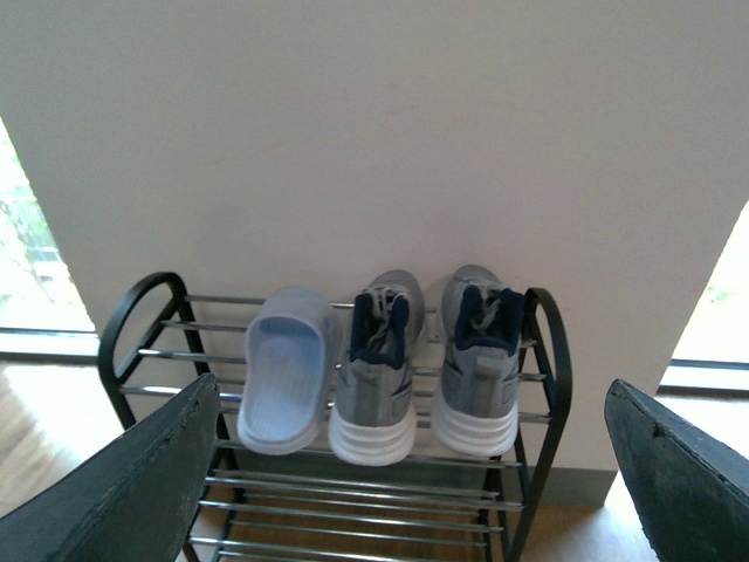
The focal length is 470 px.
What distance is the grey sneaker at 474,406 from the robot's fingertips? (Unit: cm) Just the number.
34.7
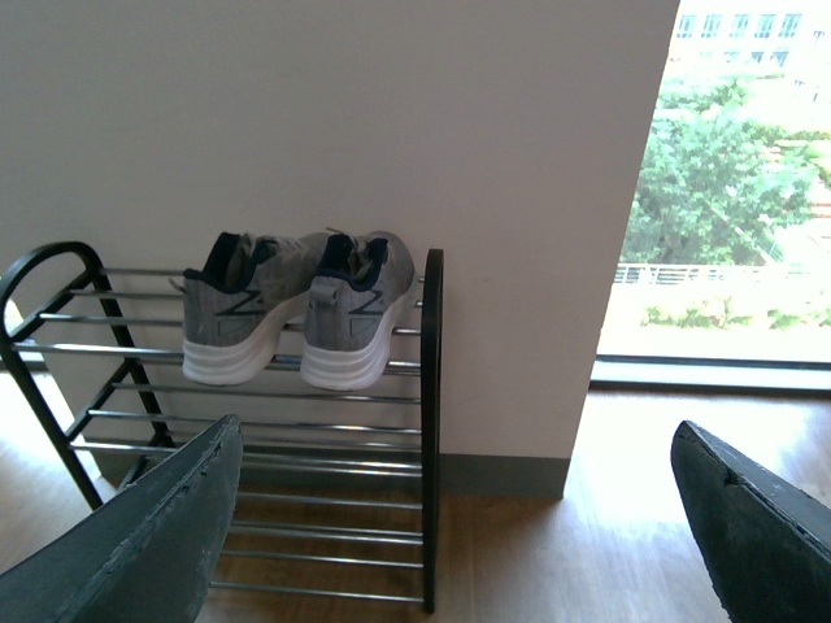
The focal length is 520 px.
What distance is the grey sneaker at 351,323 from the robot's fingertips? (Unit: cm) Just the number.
35.2
